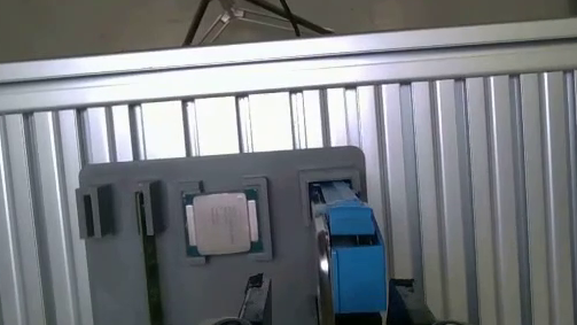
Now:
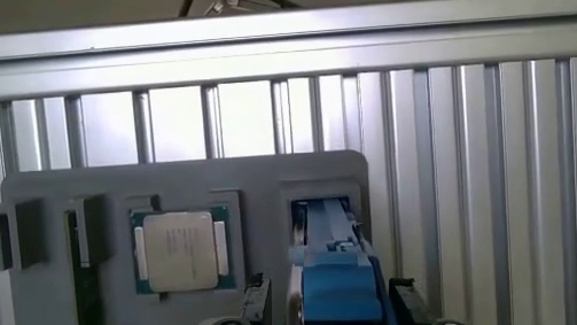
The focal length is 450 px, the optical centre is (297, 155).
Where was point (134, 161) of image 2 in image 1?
[182, 155]
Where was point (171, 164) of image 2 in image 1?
[212, 157]
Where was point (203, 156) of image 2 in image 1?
[237, 151]
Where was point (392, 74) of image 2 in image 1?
[384, 87]
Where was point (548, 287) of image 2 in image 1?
[505, 252]
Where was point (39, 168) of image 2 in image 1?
[107, 160]
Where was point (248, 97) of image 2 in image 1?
[272, 104]
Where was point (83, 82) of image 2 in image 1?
[143, 93]
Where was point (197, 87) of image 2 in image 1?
[232, 97]
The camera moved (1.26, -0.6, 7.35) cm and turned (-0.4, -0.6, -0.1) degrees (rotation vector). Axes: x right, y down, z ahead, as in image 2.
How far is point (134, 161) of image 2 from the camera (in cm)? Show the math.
Same point in image 1: (182, 155)
Lens distortion: small
With the camera's turn undone = (182, 155) rotated by (0.4, 0.6, 0.1) degrees = (187, 152)
Parallax in x = 187 - 134 = 53 px
Pixels from centre = 187 - 297 = -110 px
Depth = (focal length · move right - pixels from centre · move ahead) / parallax = (450 · 1.26 - (-110) · 7.35) / 53 = (567 - (-808.5)) / 53 = 1375.5 / 53 = 26.0 cm
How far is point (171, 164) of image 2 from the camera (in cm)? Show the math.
Same point in image 1: (212, 157)
Lens distortion: small
With the camera's turn undone = (212, 157) rotated by (0.4, 0.6, 0.1) degrees = (217, 154)
Parallax in x = 217 - 171 = 46 px
Pixels from centre = 217 - 297 = -80 px
Depth = (focal length · move right - pixels from centre · move ahead) / parallax = (450 · 1.26 - (-80) · 7.35) / 46 = (567 - (-588)) / 46 = 1155 / 46 = 25.1 cm
